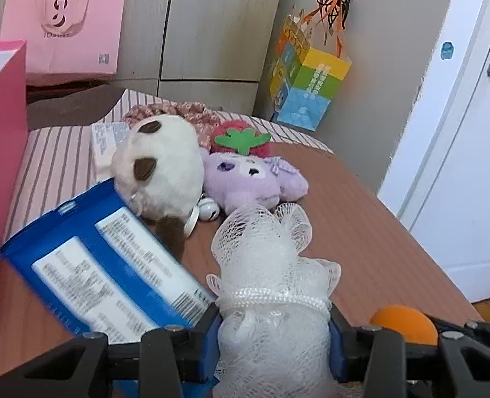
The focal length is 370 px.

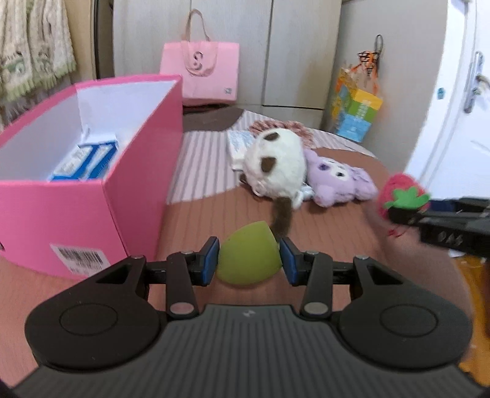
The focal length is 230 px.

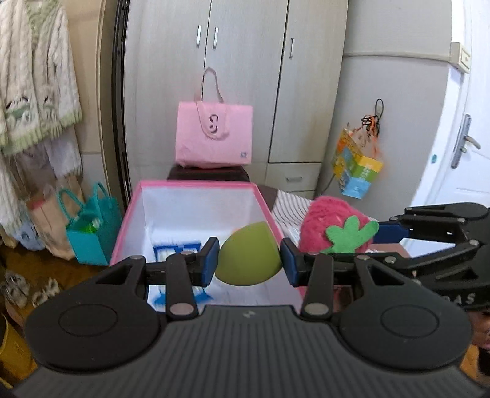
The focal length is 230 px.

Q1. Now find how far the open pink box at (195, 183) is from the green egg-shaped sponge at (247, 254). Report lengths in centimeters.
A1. 26.0 cm

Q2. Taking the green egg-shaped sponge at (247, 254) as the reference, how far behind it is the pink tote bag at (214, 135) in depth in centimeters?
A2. 75.9 cm

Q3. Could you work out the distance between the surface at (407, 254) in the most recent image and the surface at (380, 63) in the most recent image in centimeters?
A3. 81.1 cm

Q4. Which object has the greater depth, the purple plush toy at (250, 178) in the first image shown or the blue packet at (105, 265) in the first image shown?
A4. the purple plush toy

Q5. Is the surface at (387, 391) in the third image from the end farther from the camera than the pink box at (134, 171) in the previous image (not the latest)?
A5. no

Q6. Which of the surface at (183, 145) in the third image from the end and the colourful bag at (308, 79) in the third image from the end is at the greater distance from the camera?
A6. the colourful bag at (308, 79) in the third image from the end

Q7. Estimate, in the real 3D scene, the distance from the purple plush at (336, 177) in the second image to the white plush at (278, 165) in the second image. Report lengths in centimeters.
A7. 7.4 cm

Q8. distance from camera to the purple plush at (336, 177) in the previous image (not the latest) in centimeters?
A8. 25.1 cm

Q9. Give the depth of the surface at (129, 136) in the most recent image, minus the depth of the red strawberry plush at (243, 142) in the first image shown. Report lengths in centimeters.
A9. 54.7 cm

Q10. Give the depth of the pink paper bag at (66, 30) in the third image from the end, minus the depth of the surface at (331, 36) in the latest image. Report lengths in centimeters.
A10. -12.2 cm

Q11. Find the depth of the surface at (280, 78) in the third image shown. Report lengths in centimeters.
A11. 95.0 cm

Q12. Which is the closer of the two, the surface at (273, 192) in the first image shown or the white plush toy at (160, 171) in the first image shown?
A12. the white plush toy at (160, 171) in the first image shown

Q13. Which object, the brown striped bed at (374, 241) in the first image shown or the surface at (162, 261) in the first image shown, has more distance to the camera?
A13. the brown striped bed at (374, 241) in the first image shown

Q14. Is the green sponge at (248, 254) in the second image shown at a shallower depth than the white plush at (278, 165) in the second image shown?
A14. yes

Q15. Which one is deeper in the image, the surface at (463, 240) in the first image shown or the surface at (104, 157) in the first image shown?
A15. the surface at (463, 240) in the first image shown

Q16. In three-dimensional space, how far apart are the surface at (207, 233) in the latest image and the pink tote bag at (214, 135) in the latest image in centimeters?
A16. 57.3 cm

